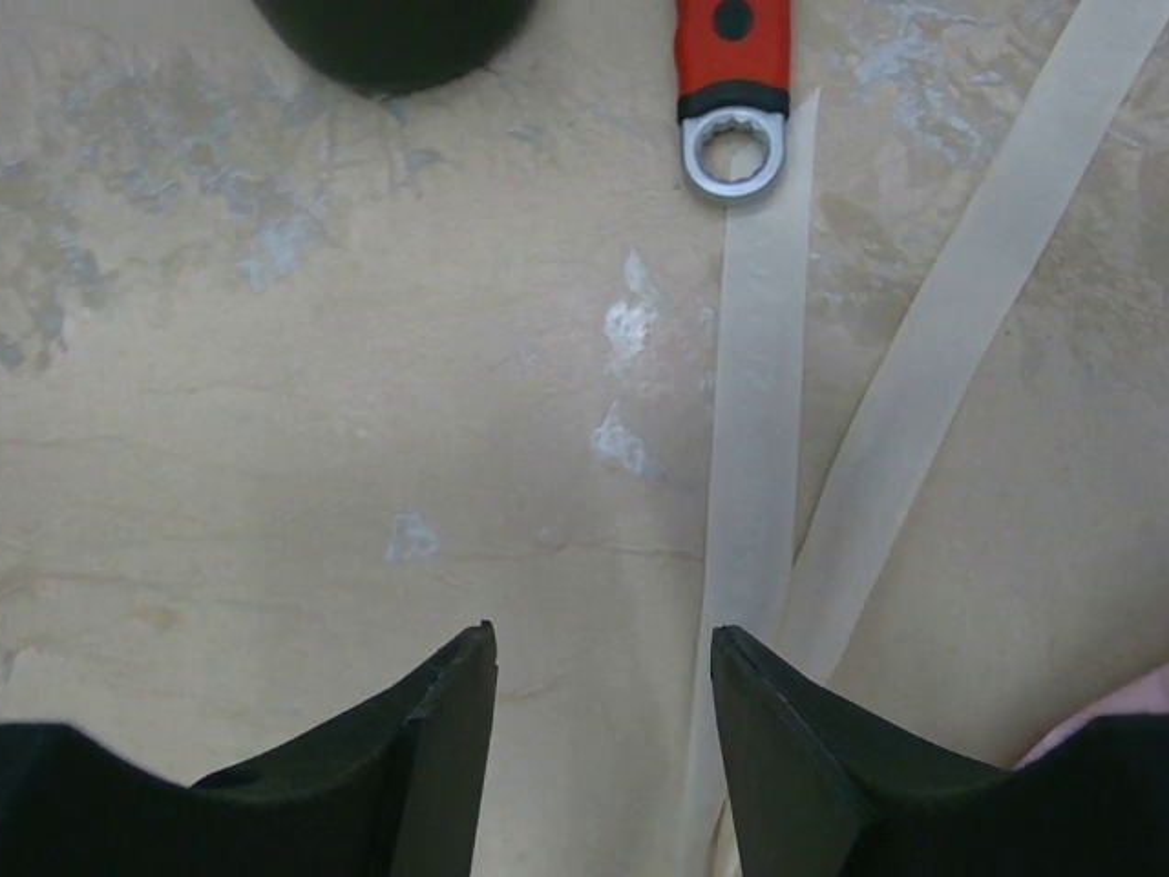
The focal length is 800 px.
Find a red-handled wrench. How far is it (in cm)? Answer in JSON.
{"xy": [733, 92], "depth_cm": 23.5}
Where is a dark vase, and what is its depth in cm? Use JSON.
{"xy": [393, 46], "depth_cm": 24.1}
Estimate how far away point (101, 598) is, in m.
0.254
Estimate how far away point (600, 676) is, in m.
0.227
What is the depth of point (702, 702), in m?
0.222
